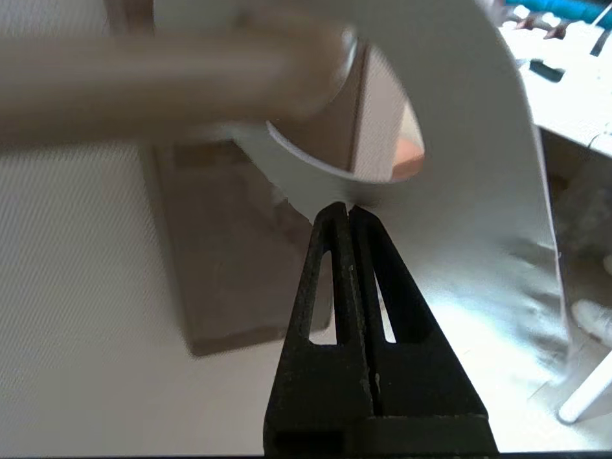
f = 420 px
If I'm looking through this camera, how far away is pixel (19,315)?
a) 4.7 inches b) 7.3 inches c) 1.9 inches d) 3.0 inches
b) 7.3 inches
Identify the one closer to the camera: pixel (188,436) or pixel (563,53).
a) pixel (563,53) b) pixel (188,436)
b) pixel (188,436)
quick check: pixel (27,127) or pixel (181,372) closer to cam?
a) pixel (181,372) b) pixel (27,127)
b) pixel (27,127)
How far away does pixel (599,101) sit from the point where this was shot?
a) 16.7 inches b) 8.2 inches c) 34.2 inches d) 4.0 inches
c) 34.2 inches
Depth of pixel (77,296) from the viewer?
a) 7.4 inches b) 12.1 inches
a) 7.4 inches
